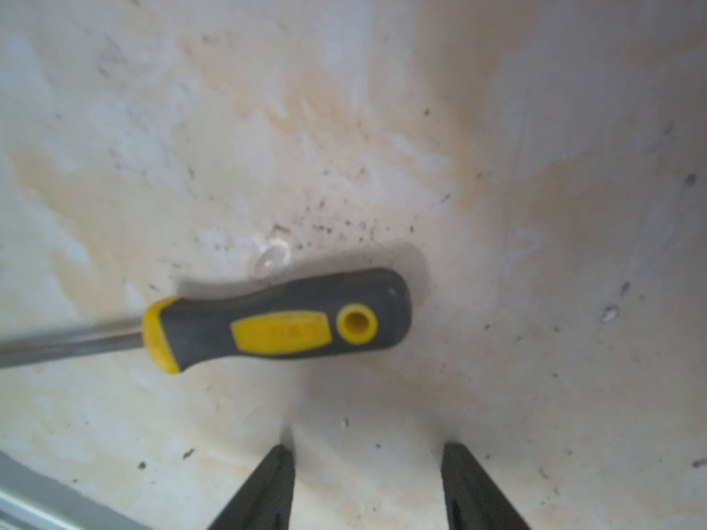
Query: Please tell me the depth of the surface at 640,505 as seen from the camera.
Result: Depth: 89 millimeters.
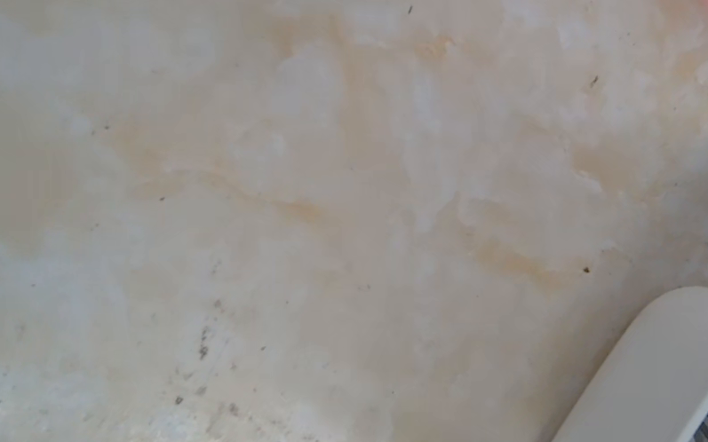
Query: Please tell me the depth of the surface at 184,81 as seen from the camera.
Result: Depth: 197 millimeters.
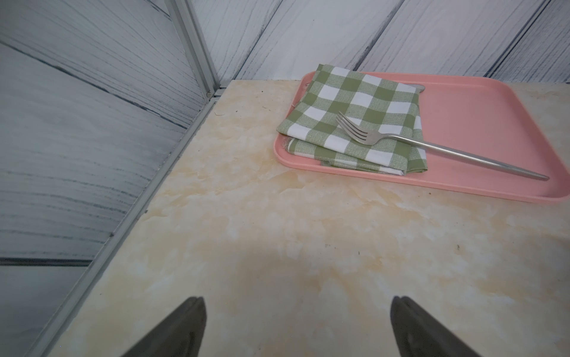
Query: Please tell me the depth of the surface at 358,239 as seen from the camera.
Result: Depth: 184 millimeters.
